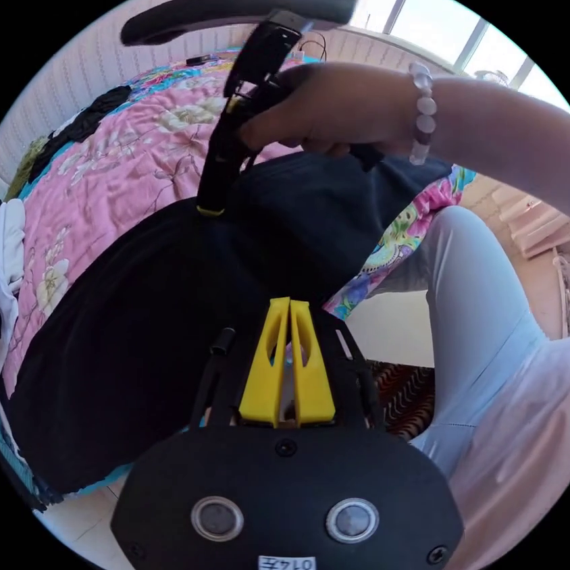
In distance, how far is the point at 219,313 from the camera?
162mm

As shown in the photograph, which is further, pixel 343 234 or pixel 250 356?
pixel 343 234

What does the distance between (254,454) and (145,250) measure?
20.1cm

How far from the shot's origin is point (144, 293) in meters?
0.156

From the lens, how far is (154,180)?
20.7cm

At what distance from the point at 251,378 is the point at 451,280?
33.5cm

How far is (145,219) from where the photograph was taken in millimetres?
176

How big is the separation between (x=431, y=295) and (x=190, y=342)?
1.256 ft

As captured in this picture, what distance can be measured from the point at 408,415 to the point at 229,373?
0.308m

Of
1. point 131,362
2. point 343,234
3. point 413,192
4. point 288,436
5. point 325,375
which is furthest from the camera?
point 413,192

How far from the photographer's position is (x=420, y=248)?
33.5cm

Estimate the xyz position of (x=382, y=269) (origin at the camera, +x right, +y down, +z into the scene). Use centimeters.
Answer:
(13.3, -2.3, 23.9)

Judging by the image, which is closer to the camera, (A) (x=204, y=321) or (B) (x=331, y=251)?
(A) (x=204, y=321)

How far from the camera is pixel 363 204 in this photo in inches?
8.47

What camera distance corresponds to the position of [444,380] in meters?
0.187

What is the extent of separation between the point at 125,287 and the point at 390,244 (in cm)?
33.8

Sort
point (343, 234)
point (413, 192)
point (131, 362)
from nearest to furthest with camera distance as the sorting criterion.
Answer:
point (131, 362) < point (343, 234) < point (413, 192)

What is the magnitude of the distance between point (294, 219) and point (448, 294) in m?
0.270

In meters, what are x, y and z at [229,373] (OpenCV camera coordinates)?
(-0.023, 0.036, 0.071)

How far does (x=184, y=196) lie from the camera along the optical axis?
202mm

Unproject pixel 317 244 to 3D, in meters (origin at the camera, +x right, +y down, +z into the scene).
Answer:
(0.032, -0.041, 0.189)

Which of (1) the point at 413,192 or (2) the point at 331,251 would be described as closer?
(2) the point at 331,251

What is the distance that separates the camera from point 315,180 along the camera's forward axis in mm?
208
